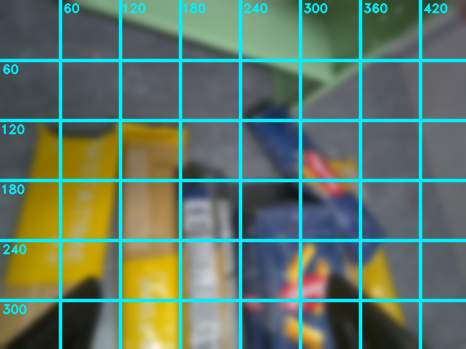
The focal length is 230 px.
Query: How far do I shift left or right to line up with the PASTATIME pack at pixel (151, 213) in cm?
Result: 7 cm to the left
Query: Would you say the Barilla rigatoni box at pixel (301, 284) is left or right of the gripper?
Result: right
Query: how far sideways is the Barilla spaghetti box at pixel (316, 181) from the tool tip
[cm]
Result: 16 cm to the right
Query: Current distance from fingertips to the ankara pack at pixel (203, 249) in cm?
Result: approximately 18 cm
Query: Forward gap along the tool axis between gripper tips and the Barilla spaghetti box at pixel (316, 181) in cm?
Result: approximately 24 cm
